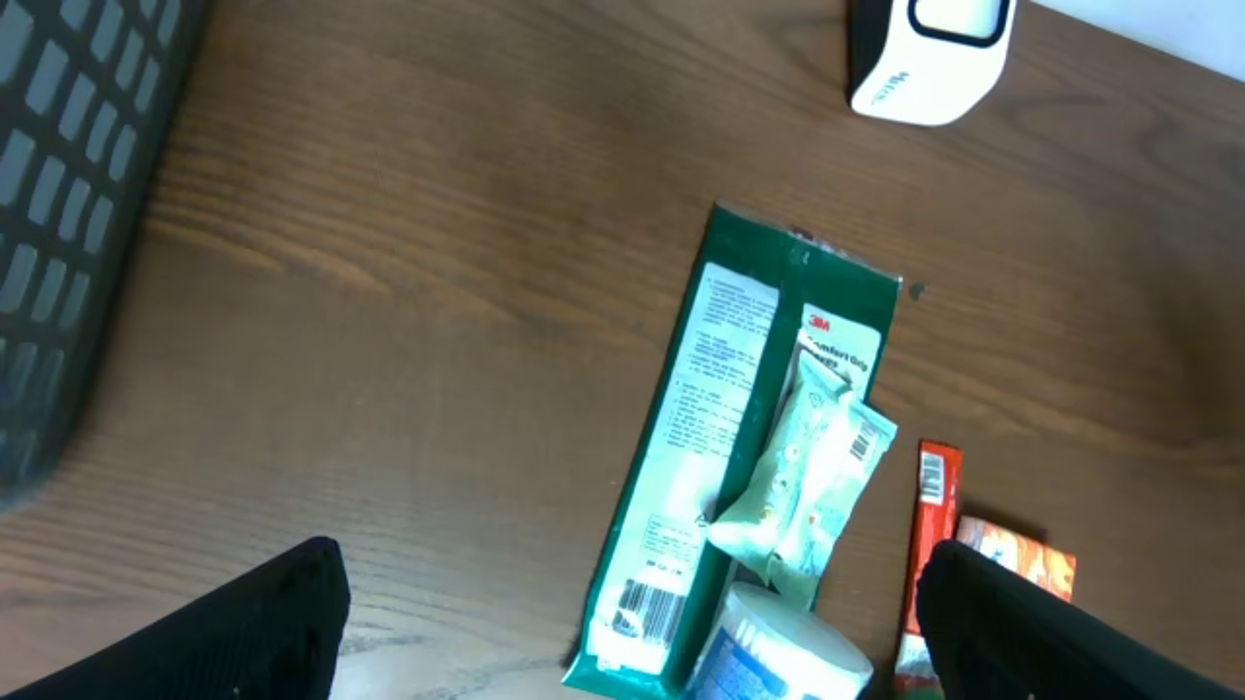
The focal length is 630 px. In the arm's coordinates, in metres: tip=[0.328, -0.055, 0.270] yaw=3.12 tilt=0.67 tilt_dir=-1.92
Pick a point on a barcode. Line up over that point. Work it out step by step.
Barcode: at (650, 605)
Going straight down, the gripper lands at: (503, 488)
Error right in the image ≈ 0.084 m
Error up in the image ≈ -0.065 m
Image right, in the arm's axes = (cos(yaw), sin(yaw)) = (cos(3.12), sin(3.12)) = (-1.000, 0.022)
Image up, in the arm's axes = (-sin(yaw), cos(yaw)) = (-0.022, -1.000)
Move = error right × image right + error up × image up = 0.084 × (-1.000, 0.022) + (-0.065) × (-0.022, -1.000) = (-0.083, 0.067) m
Goal = tip + move = (0.328, -0.055) + (-0.083, 0.067) = (0.245, 0.012) m
Length of the move = √((-0.083)² + 0.067²) = 0.107 m
Lined up before moving (within 0.02 m)? 0.107 ≥ 0.02, so no
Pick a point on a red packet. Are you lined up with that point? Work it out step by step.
Red packet: at (940, 455)
Going straight down, the gripper lands at: (503, 488)
Error right in the image ≈ 0.289 m
Error up in the image ≈ 0.021 m
Image right, in the arm's axes = (cos(yaw), sin(yaw)) = (cos(3.12), sin(3.12)) = (-1.000, 0.022)
Image up, in the arm's axes = (-sin(yaw), cos(yaw)) = (-0.022, -1.000)
Move = error right × image right + error up × image up = 0.289 × (-1.000, 0.022) + 0.021 × (-0.022, -1.000) = (-0.289, -0.015) m
Goal = tip + move = (0.328, -0.055) + (-0.289, -0.015) = (0.039, -0.070) m
Length of the move = √((-0.289)² + (-0.015)²) = 0.289 m
Lined up (within 0.02 m)? 0.289 ≥ 0.02, so no
